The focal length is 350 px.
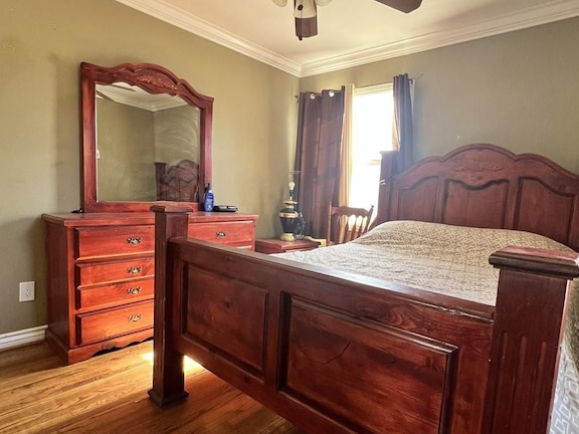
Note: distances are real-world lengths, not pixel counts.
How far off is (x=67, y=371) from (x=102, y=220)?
890mm

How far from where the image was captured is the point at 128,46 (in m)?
2.65

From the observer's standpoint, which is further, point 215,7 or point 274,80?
point 274,80

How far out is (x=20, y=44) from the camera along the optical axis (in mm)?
2176

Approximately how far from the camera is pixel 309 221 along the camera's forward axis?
3.96m

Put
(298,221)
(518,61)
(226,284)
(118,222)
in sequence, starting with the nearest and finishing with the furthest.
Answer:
(226,284), (118,222), (518,61), (298,221)

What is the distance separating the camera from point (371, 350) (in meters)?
1.01

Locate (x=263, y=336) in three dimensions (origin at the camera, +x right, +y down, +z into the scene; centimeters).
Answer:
(-10, 45, 133)

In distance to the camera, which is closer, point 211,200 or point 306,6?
point 306,6

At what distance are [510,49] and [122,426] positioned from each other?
352 centimetres

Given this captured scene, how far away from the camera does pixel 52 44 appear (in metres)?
2.30

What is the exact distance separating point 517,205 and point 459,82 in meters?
1.16

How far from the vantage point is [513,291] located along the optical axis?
718 millimetres

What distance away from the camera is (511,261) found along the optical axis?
0.71 m

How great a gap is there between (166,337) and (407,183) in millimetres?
2275

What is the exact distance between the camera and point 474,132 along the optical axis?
2.85m

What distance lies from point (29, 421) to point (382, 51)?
12.2 feet

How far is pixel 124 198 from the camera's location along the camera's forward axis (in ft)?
8.85

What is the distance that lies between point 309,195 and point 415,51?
5.74ft

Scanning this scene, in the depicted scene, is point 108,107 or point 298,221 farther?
point 298,221

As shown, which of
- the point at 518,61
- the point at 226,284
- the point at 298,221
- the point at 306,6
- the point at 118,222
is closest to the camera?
the point at 226,284

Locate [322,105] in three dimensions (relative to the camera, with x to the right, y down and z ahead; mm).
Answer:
(352, -1198, 3736)

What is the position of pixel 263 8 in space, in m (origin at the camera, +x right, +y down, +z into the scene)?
(-0.20, -1.63, 2.71)
